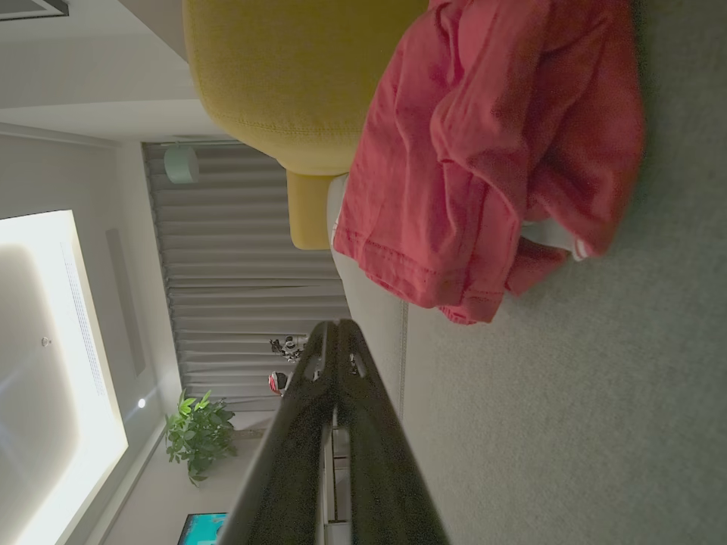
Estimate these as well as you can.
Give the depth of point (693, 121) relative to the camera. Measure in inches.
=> 4.9 inches
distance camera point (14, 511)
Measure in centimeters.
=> 200.7 centimeters
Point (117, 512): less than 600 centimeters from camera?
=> yes
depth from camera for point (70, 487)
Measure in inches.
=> 99.5 inches
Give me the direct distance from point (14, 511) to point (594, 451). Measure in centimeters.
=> 329.8 centimeters
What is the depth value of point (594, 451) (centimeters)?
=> 16.1 centimeters
